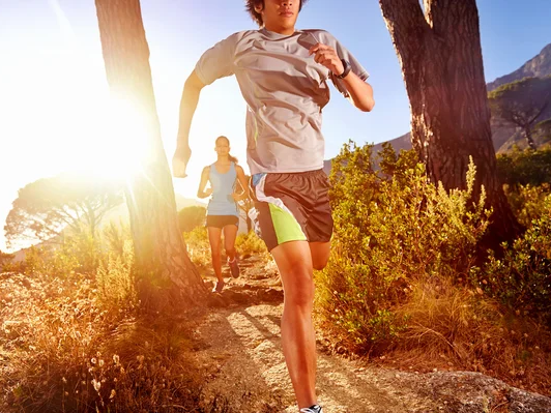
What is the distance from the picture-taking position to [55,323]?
3.15 metres

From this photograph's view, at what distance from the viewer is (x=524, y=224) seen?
16.6ft

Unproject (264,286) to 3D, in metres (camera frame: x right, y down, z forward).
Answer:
(-0.16, 1.19, 5.63)

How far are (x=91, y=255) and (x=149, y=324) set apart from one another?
139 inches

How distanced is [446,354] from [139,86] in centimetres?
411

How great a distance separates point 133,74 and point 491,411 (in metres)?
4.50

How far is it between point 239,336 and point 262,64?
2516 mm

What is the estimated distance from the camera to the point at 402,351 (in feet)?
9.24

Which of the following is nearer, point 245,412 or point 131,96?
point 245,412

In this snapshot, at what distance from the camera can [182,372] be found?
267 cm

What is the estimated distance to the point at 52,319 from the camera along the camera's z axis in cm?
314

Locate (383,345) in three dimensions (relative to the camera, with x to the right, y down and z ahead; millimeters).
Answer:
(822, 1056, 2881)

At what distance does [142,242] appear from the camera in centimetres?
433

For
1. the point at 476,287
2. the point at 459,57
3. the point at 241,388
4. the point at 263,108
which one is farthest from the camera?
the point at 459,57

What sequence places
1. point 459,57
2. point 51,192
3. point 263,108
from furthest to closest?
point 51,192 → point 459,57 → point 263,108

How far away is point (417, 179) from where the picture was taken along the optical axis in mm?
3713

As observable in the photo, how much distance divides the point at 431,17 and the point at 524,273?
10.0ft

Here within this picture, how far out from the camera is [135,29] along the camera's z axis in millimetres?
4403

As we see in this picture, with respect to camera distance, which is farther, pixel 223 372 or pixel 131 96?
pixel 131 96

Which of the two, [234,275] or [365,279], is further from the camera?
[234,275]

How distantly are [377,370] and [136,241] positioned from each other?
300 centimetres

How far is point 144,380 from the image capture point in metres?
2.49

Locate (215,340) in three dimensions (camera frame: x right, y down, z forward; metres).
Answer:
(-0.55, 1.23, 3.47)
